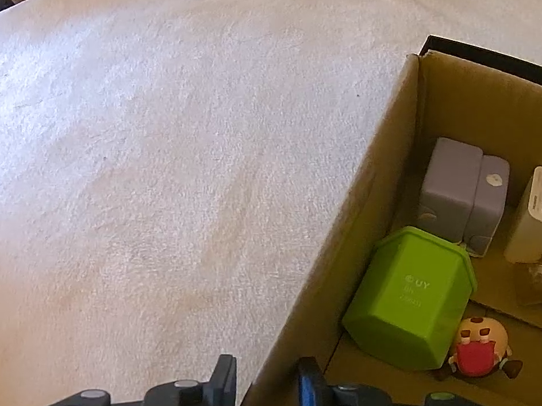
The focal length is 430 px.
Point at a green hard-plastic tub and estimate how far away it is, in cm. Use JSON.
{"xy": [407, 302], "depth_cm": 16.1}
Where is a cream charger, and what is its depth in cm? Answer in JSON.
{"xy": [539, 217], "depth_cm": 16.3}
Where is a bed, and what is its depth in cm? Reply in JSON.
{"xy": [137, 122], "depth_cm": 31.0}
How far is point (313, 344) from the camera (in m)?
0.153
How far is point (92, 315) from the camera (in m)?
0.248
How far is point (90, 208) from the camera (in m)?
0.284
